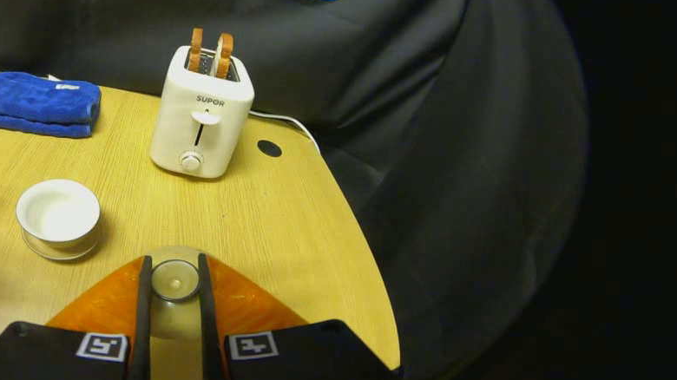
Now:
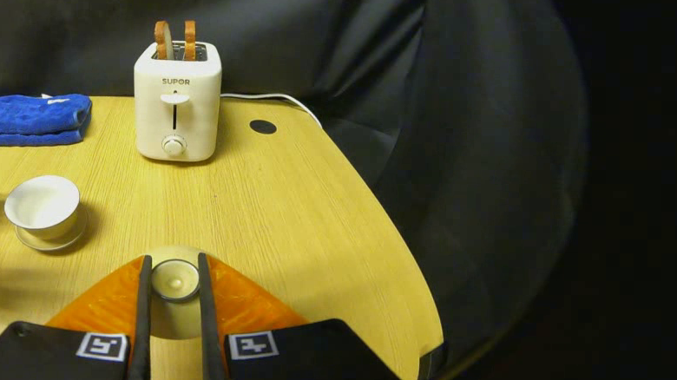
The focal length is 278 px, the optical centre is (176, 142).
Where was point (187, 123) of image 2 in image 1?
[209, 141]
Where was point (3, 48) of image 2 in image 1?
[18, 21]
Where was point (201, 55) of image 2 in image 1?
[232, 73]
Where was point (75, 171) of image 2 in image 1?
[83, 170]
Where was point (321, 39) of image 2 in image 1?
[341, 72]
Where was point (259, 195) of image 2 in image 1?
[263, 219]
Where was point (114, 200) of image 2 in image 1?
[124, 209]
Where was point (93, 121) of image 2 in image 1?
[102, 115]
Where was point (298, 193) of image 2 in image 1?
[297, 221]
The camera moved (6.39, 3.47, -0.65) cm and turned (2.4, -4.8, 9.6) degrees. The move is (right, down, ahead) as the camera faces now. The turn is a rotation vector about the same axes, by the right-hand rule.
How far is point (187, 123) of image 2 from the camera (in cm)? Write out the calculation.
In image 1: (209, 141)
Lens distortion: small
Without the rotation = (209, 141) rotated by (-2.4, 4.8, -9.6) degrees = (233, 145)
Disparity in x = 233 - 187 = 46 px
Pixels from centre = 233 - 176 = 57 px
Depth = (focal length * move right - pixels from centre * move ahead) / disparity = (278 * 6.39 - 57 * (-0.65)) / 46 = (1776.42 - (-37.05)) / 46 = 1813.47 / 46 = 39.4 cm
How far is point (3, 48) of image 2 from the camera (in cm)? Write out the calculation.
In image 1: (18, 21)
Lens distortion: too large to triangulate
Depth: about 56.3 cm
